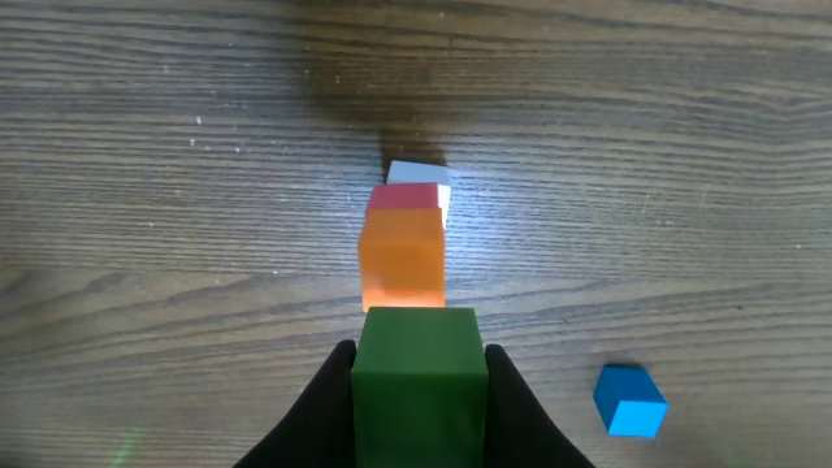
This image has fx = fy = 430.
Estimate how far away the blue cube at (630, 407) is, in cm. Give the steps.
True size ≈ 3.7 cm
Opposite edges: (629, 436), (632, 367)
Apparent size = √((632 - 629)² + (436 - 367)²) = 69 px
Depth = focal length × true size / apparent size = 430 × 3.7 / 69 = 23.1 cm
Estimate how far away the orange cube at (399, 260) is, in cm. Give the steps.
True size ≈ 2.6 cm
Opposite edges: (359, 260), (443, 260)
Apparent size = 443 - 359 = 84 px
Depth = focal length × true size / apparent size = 430 × 2.6 / 84 = 13.3 cm
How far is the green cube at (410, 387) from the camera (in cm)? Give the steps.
True size ≈ 2.6 cm
Opposite edges: (352, 387), (486, 387)
Apparent size = 486 - 352 = 134 px
Depth = focal length × true size / apparent size = 430 × 2.6 / 134 = 8.3 cm
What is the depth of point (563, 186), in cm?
19.6
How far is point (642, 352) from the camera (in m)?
0.238
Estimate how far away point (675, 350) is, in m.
0.237
